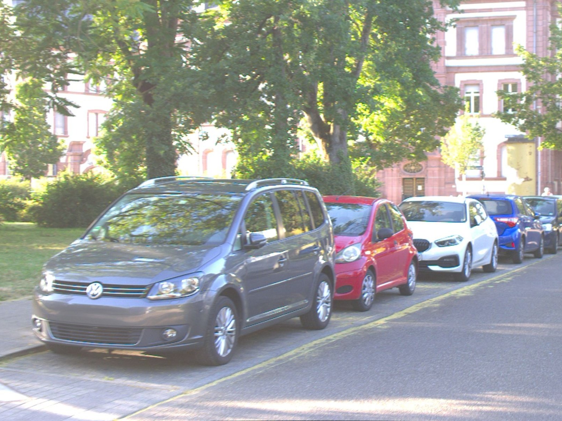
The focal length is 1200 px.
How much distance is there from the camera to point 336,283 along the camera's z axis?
13233 mm

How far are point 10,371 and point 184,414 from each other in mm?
2272

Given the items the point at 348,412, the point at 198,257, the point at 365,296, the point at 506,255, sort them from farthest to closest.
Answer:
the point at 506,255 → the point at 365,296 → the point at 198,257 → the point at 348,412

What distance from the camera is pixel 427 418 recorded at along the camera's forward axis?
326 inches

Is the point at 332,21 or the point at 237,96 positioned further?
the point at 237,96

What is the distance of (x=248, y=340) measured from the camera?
36.8 feet

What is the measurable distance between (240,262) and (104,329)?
153cm

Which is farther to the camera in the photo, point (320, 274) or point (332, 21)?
point (332, 21)

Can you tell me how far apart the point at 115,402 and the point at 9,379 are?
1190mm

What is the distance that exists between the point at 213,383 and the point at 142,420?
4.71 feet

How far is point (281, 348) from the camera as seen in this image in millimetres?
11923

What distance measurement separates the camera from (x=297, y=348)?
11.9 m

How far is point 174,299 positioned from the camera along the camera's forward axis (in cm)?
1032

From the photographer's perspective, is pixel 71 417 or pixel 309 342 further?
pixel 309 342

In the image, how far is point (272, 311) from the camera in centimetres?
1191

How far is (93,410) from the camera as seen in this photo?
29.2 ft

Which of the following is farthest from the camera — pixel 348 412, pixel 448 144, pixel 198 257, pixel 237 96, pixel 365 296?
pixel 448 144

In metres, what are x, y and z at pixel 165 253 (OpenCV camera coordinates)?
(-1.03, 0.38, 10.75)

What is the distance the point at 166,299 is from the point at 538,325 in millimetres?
5588

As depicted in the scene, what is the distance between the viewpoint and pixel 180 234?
41.6 ft

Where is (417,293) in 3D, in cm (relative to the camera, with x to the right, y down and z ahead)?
(200, 120, 1757)

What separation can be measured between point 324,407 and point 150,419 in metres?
1.26

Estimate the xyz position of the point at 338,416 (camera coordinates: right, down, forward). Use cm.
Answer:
(40, 144, 846)
